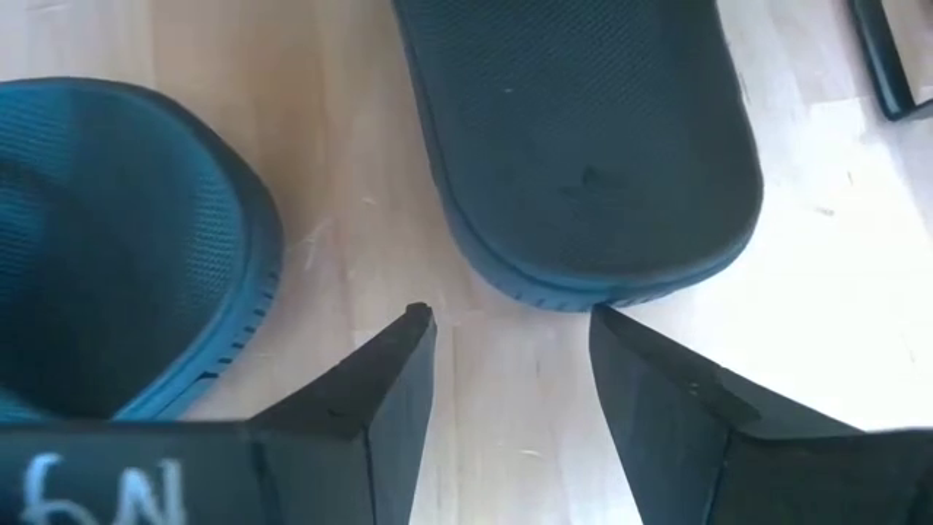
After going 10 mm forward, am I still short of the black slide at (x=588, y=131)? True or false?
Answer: True
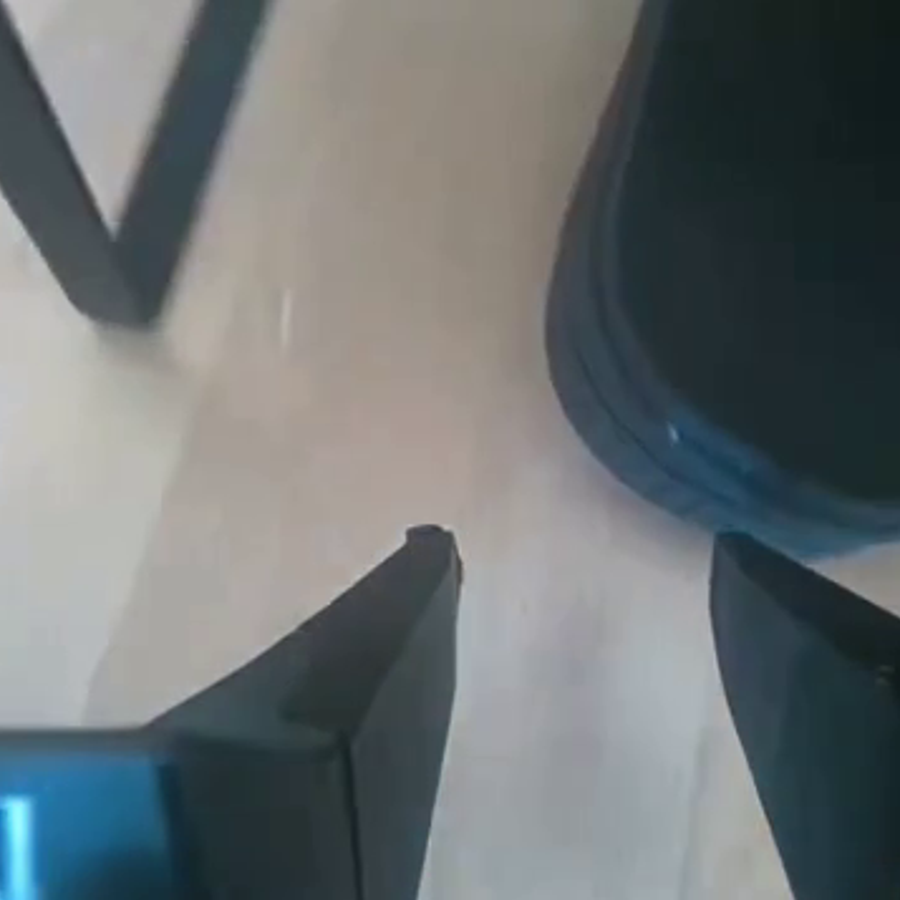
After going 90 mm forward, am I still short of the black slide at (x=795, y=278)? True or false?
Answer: False
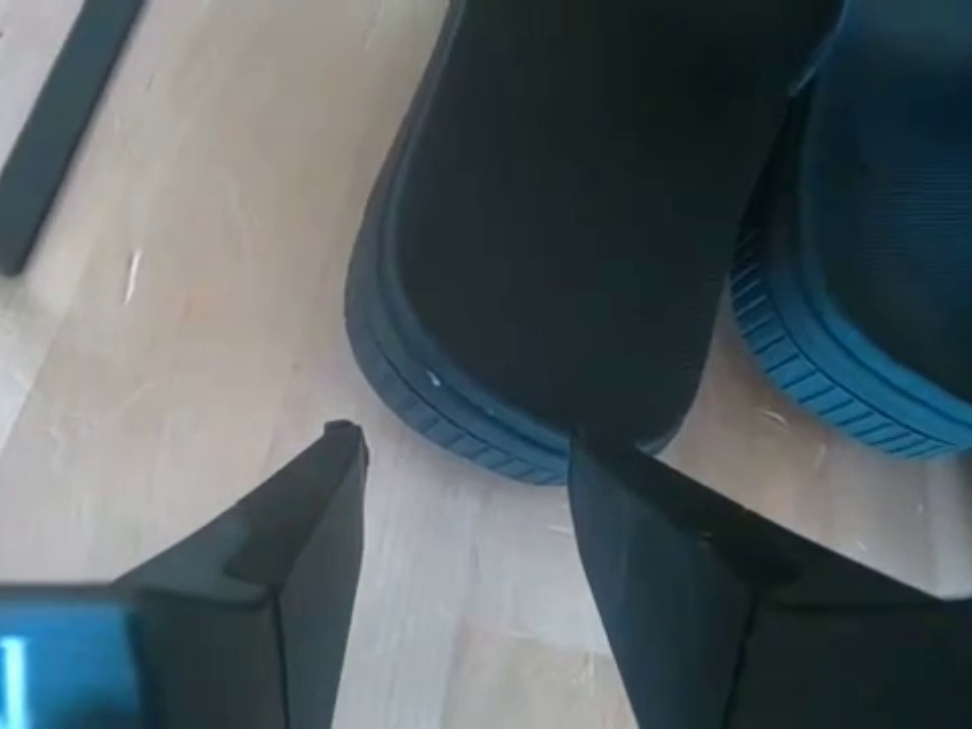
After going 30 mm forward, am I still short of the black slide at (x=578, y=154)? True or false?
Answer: True
